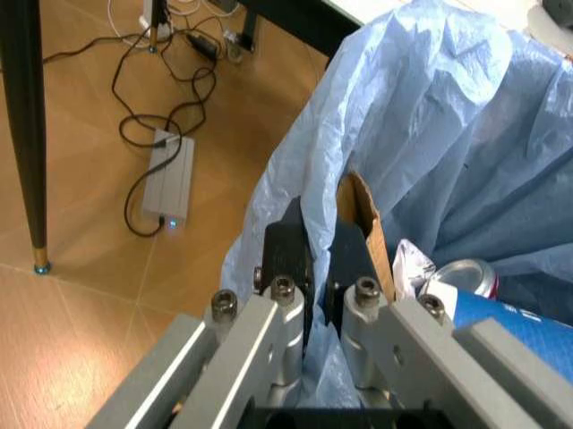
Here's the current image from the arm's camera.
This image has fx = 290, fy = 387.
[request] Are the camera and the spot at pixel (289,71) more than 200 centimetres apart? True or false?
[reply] false
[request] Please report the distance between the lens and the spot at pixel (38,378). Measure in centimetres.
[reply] 65.5 centimetres
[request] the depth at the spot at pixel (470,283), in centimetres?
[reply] 18.7 centimetres
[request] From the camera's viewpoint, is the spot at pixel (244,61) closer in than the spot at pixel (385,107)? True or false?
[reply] false
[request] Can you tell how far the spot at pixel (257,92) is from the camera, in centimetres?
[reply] 133.5 centimetres
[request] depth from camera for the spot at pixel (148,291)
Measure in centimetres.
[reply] 81.5 centimetres
